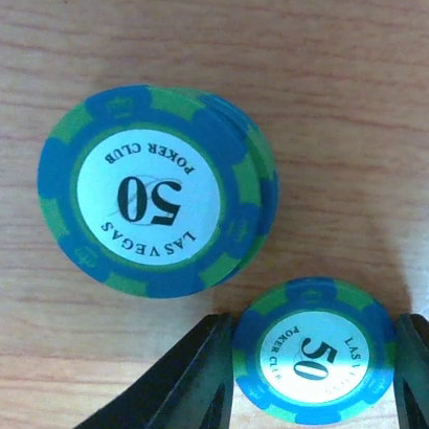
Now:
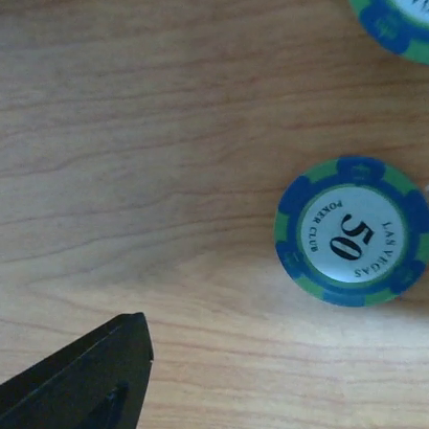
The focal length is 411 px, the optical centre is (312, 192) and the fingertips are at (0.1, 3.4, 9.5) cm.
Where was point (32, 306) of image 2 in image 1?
out of view
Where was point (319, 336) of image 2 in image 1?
out of view
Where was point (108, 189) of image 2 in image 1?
out of view
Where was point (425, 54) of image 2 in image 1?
[125, 286]
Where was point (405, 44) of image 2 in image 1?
[105, 274]
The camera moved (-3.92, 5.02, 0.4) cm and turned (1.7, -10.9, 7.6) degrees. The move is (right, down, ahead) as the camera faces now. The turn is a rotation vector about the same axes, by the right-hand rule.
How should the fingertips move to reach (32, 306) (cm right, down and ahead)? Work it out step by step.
Same point in image 1: out of view, so can't triangulate
Estimated depth: about 12.5 cm
Right of the camera = (x - centre x) * depth / focal length = (32 - 312) * 12.5 / 411 = -8.5 cm
Down from the camera = (y - centre y) * depth / focal length = (306 - 192) * 12.5 / 411 = 3.5 cm
Offset = (right, down, depth) - fingertips = (-8.5, 3.5, 12.5) - (0.1, 3.4, 9.5) = (-8.6, 0.1, 3.0) cm
Between the fingers? no
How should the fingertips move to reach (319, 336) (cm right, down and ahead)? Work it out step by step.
Same point in image 1: out of view, so can't triangulate
Estimated depth: about 11.4 cm
Right of the camera = (x - centre x) * depth / focal length = (319 - 312) * 11.4 / 411 = 0.2 cm
Down from the camera = (y - centre y) * depth / focal length = (336 - 192) * 11.4 / 411 = 4.0 cm
Offset = (right, down, depth) - fingertips = (0.2, 4.0, 11.4) - (0.1, 3.4, 9.5) = (0.1, 0.6, 1.9) cm
Between the fingers? maybe
